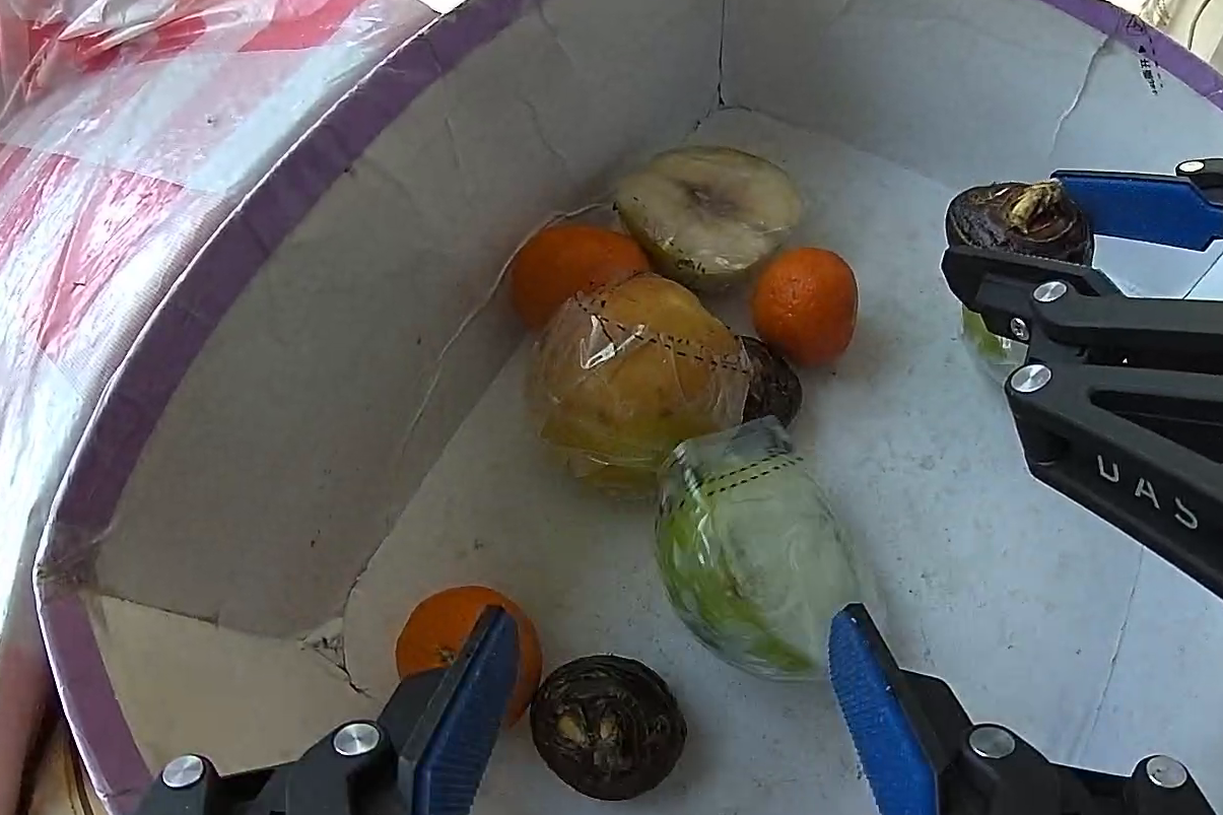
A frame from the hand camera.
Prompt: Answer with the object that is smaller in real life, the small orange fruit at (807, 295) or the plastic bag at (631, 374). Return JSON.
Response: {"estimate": "small orange fruit"}

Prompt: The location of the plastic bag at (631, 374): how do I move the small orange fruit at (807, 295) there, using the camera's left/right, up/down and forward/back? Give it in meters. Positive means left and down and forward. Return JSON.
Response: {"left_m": 0.052, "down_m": 0.029, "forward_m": -0.027}

